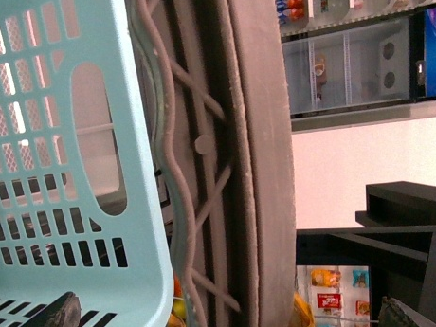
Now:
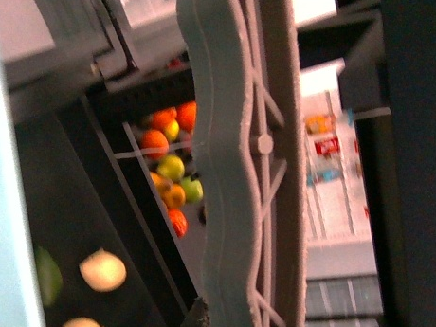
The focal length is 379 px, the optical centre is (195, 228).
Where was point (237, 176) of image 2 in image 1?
moved
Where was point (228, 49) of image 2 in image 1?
moved
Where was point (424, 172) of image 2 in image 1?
out of view
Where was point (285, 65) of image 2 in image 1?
moved
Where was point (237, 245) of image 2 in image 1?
moved
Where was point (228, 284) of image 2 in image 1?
moved
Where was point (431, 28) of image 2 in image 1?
out of view
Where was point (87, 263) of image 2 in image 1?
out of view
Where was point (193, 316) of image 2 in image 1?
on the gripper
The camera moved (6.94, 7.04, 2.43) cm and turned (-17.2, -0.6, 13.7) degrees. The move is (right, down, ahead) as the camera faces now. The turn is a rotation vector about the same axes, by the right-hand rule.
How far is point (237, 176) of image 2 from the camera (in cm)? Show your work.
In image 1: it moved, so can't triangulate
Depth by eye ≈ 6.2 cm
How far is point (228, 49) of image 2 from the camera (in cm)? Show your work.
In image 1: it moved, so can't triangulate
Depth by eye ≈ 6.3 cm
